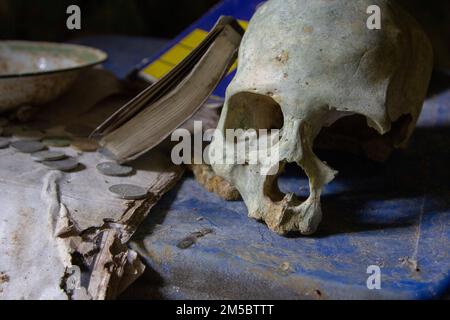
- max dimension of the coin at (128, 192): 2.5 cm
- the coin at (128, 192) z-depth: 59.3 cm
- the open book observed depth: 63.5 cm
